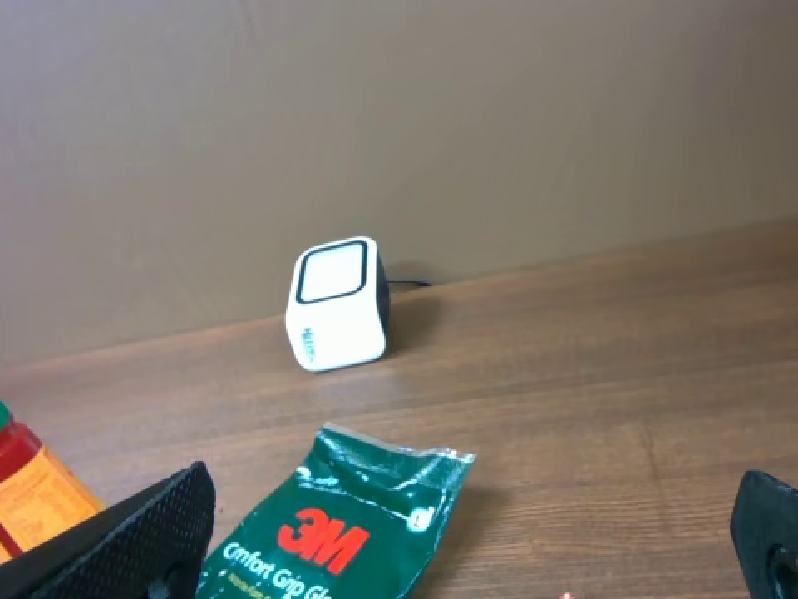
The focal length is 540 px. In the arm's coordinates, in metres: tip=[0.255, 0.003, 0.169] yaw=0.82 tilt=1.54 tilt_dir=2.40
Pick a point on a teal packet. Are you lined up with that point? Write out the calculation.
Teal packet: pixel (336, 539)
Spot straight below the gripper: below the picture
Error right in the picture ≈ -0.120 m
Error up in the picture ≈ 0.148 m
Picture right, in the arm's axes = (cos(yaw), sin(yaw)) = (cos(0.82), sin(0.82)) = (0.682, 0.731)
Picture up, in the arm's axes = (-sin(yaw), cos(yaw)) = (-0.731, 0.682)
Move = error right × picture right + error up × picture up = -0.120 × (0.682, 0.731) + 0.148 × (-0.731, 0.682) = (-0.190, 0.013) m
Target = tip + move = (0.255, 0.003) + (-0.190, 0.013) = (0.065, 0.016) m
Distance to move = √((-0.190)² + 0.013²) = 0.190 m
Lined up (within 0.02 m)? 0.190 ≥ 0.02, so no
